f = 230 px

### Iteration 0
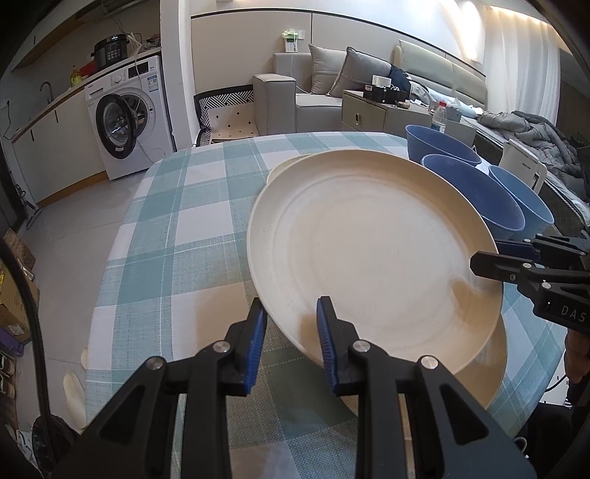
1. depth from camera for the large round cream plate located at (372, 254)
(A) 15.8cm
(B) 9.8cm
(A)

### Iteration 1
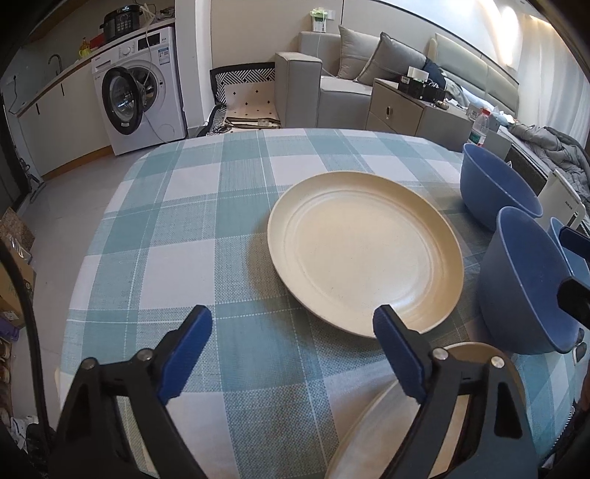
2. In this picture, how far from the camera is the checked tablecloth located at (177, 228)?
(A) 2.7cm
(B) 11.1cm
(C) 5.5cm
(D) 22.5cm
(D)
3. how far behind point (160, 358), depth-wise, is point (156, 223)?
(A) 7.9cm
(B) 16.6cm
(B)
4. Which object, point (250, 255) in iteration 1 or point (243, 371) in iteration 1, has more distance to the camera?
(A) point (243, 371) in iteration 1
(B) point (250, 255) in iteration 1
(B)
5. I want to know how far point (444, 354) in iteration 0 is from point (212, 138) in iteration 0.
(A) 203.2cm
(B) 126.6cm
(A)
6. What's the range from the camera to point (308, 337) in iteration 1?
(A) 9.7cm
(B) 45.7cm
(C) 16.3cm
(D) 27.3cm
(C)
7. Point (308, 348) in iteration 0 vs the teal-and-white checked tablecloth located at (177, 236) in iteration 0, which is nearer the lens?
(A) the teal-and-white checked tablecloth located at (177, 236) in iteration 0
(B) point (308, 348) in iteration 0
(B)
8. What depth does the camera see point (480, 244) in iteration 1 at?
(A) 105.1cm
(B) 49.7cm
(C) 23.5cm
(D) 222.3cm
(C)
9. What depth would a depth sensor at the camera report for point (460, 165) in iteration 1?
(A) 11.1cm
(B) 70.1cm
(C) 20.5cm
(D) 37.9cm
(D)
